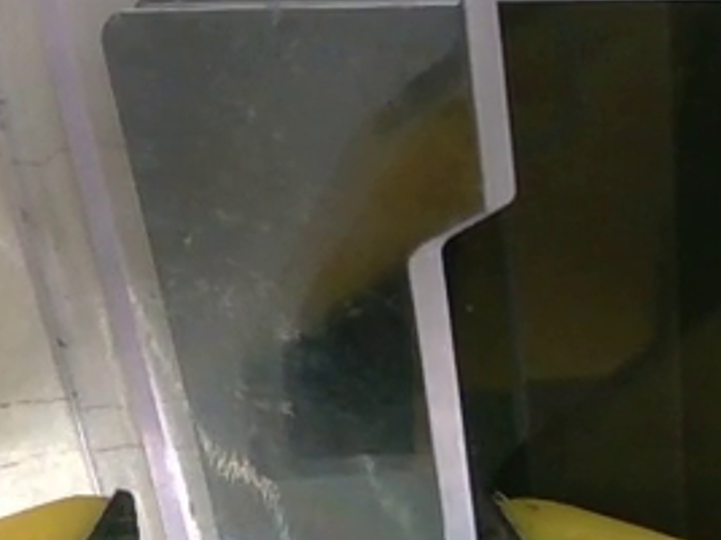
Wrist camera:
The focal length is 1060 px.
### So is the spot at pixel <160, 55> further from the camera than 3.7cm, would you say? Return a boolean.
true

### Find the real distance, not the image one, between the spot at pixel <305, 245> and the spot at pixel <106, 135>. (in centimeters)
2.4cm

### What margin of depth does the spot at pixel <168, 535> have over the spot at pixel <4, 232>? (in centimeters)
2.0cm

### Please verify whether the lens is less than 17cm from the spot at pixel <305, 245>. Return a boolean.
true

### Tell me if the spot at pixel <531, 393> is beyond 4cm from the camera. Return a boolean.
true

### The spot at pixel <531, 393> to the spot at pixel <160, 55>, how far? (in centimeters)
4.2cm

